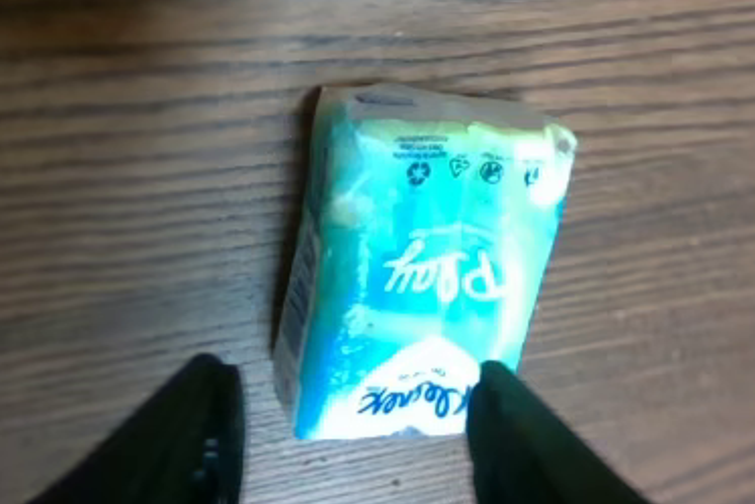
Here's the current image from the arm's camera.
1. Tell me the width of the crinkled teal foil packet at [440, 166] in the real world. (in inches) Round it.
2 in
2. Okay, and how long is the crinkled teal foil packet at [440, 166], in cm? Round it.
8 cm
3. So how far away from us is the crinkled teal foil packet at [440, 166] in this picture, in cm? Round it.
13 cm
